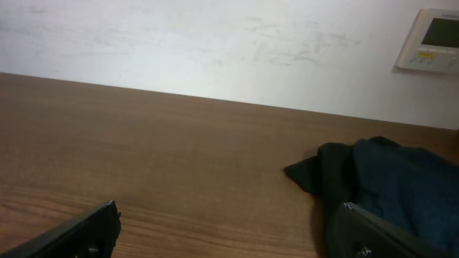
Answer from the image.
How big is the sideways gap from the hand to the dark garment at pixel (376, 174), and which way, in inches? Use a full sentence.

The side-to-side move that centers the gripper on the dark garment at pixel (376, 174) is 7.8 inches right.

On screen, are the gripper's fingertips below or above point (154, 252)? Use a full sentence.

The gripper's fingertips appear above point (154, 252) in the camera image.

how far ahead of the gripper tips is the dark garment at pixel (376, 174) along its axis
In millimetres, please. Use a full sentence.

Measured along the approach axis, the fingertips are short of the dark garment at pixel (376, 174) by 183 millimetres.

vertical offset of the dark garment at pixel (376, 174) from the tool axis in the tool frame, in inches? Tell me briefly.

Move the gripper 4.4 inches down.

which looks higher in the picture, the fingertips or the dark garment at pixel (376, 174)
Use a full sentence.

In the picture, the dark garment at pixel (376, 174) appears higher than the fingertips.

